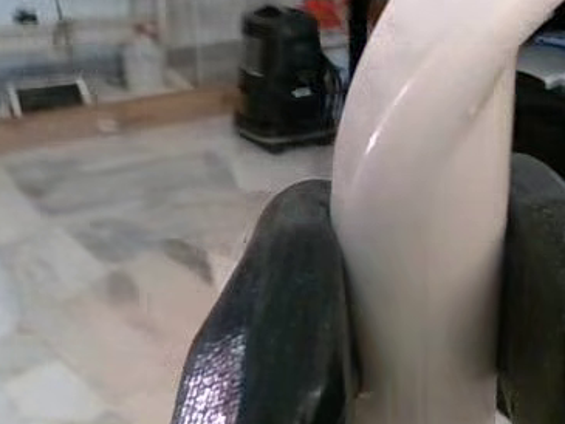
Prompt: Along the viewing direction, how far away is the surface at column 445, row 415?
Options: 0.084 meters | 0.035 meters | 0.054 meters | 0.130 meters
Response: 0.084 meters

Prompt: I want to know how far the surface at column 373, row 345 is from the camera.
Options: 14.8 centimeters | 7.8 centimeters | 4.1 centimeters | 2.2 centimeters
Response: 7.8 centimeters

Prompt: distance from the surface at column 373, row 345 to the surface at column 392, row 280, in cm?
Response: 1.1 centimeters

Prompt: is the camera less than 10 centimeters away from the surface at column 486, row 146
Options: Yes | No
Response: Yes

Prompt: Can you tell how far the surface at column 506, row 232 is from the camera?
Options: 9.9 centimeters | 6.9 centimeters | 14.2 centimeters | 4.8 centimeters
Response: 6.9 centimeters

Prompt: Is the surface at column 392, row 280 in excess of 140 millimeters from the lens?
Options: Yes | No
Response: No

